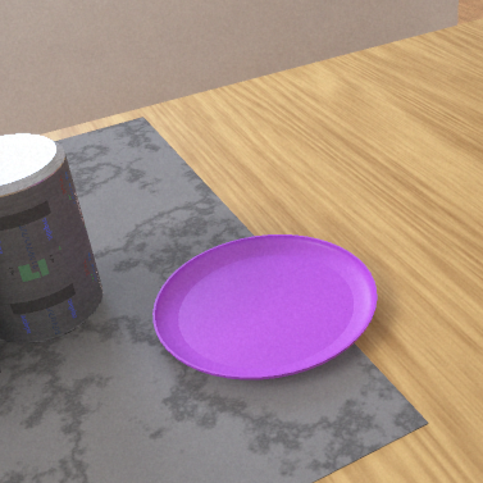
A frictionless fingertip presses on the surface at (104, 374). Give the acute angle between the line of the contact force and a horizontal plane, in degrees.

90°

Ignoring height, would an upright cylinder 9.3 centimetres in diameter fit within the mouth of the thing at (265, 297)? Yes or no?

Yes

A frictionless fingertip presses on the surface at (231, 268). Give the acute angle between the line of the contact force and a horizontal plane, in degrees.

88°

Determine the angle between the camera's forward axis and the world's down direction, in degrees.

56°

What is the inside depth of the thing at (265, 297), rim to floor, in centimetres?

0.7 centimetres

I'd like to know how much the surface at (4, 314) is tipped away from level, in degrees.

90°

